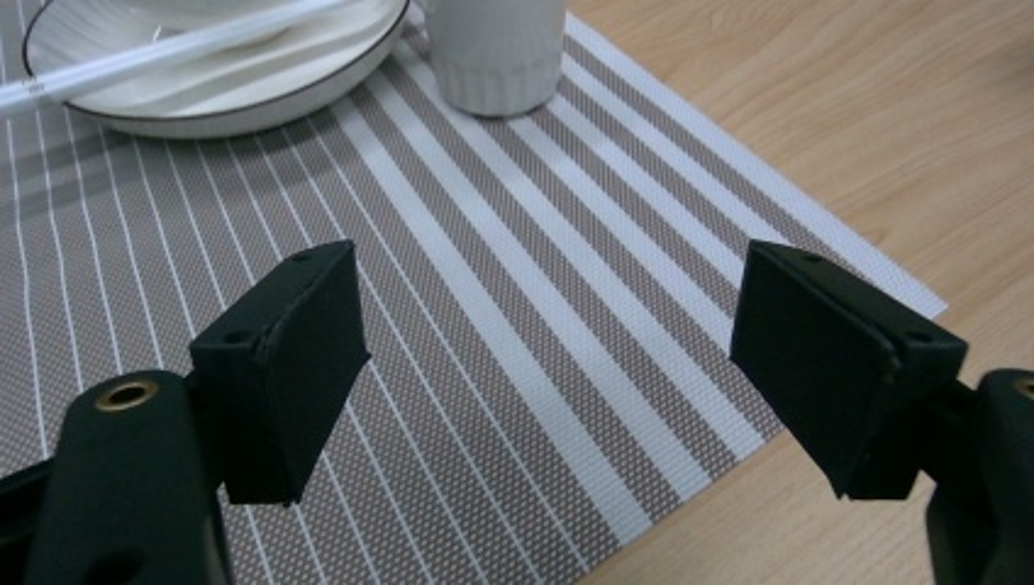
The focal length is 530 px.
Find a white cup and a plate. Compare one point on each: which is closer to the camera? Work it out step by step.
White cup: pixel (496, 37), depth ≈ 21.9 cm
Plate: pixel (249, 88), depth ≈ 26.2 cm
Comparison: 21.9 < 26.2
Closer to the camera: white cup
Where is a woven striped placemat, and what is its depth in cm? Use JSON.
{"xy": [554, 408], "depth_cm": 17.4}
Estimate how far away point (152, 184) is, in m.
0.237
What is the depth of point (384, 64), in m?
0.284
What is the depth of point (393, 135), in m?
0.252
